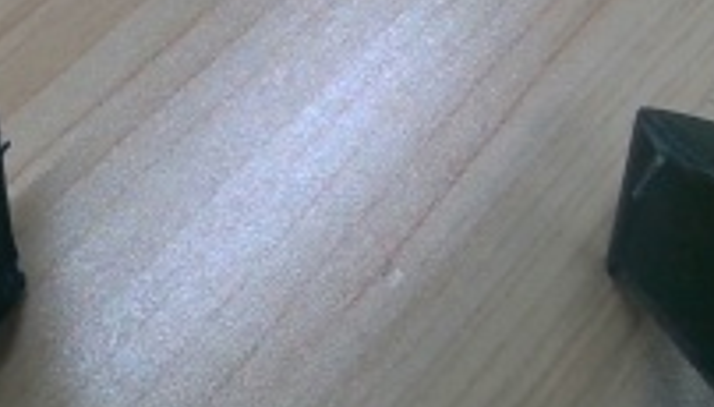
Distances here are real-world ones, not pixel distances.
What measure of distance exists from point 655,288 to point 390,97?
1.86 inches

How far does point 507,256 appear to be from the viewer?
4.25 inches

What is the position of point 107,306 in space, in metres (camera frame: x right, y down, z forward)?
(-0.033, 0.013, 0.098)

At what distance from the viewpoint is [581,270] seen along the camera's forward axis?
109 millimetres

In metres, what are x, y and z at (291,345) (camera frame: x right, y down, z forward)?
(-0.009, 0.018, 0.099)

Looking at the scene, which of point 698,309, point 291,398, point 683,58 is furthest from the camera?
point 683,58

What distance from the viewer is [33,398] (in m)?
0.093

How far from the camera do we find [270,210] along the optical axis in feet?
0.347

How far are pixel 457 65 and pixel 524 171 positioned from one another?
1.9 centimetres

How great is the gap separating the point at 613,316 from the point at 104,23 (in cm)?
8.4

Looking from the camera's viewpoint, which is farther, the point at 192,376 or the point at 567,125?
the point at 567,125

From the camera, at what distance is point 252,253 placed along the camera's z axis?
0.103 meters

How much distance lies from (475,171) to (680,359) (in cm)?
3.6

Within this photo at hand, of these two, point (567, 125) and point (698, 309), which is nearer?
point (698, 309)

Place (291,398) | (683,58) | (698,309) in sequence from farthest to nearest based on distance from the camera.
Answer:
(683,58) > (291,398) > (698,309)

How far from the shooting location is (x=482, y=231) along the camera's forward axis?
4.28 inches

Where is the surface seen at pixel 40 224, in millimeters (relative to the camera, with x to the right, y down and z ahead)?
(-43, 3, 101)

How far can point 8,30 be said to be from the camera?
0.363ft

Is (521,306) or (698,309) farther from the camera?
(521,306)

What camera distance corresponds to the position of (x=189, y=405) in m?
0.095

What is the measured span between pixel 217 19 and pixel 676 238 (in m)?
0.072

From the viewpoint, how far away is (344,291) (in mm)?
103

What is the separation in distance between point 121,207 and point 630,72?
0.079 metres
